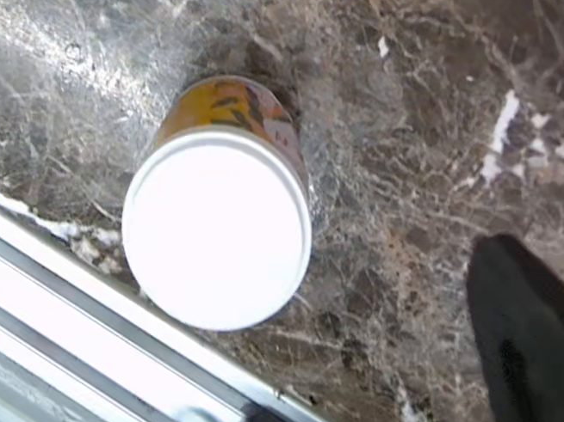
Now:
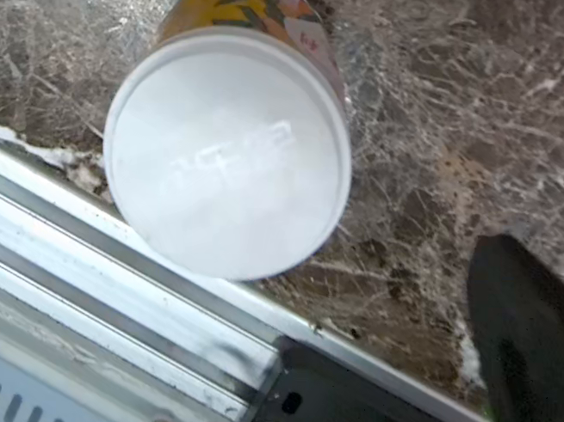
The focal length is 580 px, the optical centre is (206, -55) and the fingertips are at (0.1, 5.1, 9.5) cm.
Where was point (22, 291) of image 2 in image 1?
[21, 356]
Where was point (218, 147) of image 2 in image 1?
[211, 225]
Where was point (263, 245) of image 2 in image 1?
[242, 303]
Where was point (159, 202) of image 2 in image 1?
[163, 265]
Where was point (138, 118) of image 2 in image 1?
[149, 197]
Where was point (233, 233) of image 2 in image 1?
[219, 294]
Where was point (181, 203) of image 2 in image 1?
[180, 267]
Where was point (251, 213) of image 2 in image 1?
[233, 280]
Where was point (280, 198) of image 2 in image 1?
[257, 269]
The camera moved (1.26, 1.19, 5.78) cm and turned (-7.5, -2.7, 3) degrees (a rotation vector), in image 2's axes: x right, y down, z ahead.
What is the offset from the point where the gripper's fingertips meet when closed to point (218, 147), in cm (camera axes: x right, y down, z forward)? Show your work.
Match in image 1: (211, 225)
Lens distortion: small
Without the rotation = (211, 225) rotated by (7.5, 2.7, -3) degrees = (249, 136)
Shift in x = 249 - 218 = 31 px
Pixels from centre = 249 - 206 = 43 px
Depth = (focal length * move right - pixels from centre * move ahead) / shift = (580 * 1.26 - 43 * 5.78) / 31 = (730.8 - 248.54) / 31 = 482.26 / 31 = 15.6 cm
Right of the camera: about 0.3 cm
Down from the camera: about 5.1 cm
From the fingertips = (right, down, depth) - fingertips = (0.3, 5.1, 15.6) - (0.1, 5.1, 9.5) = (0.2, 0.0, 6.1) cm
Between the fingers? no
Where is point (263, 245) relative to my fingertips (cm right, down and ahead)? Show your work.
Match in image 1: (242, 303)
Lens distortion: small, but non-square pixels can throw off triangulation
Depth: about 15.4 cm
Right of the camera: about 1.5 cm
Down from the camera: about 7.4 cm
From the fingertips = (right, down, depth) - fingertips = (1.5, 7.4, 15.4) - (0.1, 5.1, 9.5) = (1.4, 2.3, 5.9) cm
Between the fingers? no
